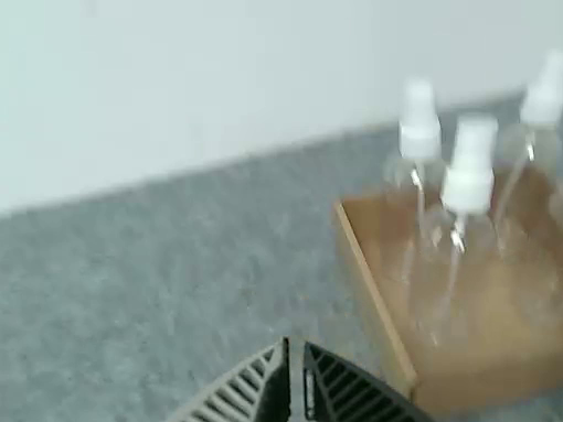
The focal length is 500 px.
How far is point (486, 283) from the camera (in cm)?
34.7
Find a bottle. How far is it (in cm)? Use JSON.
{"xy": [456, 241], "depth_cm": 25.2}
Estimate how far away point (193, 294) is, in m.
0.356
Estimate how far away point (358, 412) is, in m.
0.104
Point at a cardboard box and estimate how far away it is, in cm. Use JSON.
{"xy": [514, 360], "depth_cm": 24.7}
